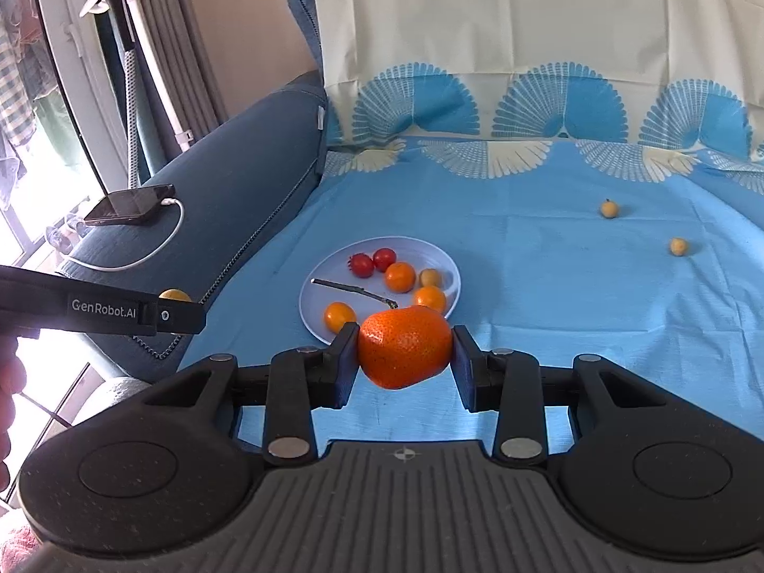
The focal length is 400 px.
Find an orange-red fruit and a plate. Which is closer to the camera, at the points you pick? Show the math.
Orange-red fruit: at (403, 345), depth ≈ 12.3 cm
Plate: at (423, 255), depth ≈ 52.2 cm
Compare the depths: 12.3 < 52.2
Closer to the camera: orange-red fruit
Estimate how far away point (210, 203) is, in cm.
51.1
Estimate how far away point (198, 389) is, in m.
0.078
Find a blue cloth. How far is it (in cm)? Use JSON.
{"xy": [728, 324], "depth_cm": 34.3}
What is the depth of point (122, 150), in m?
0.972
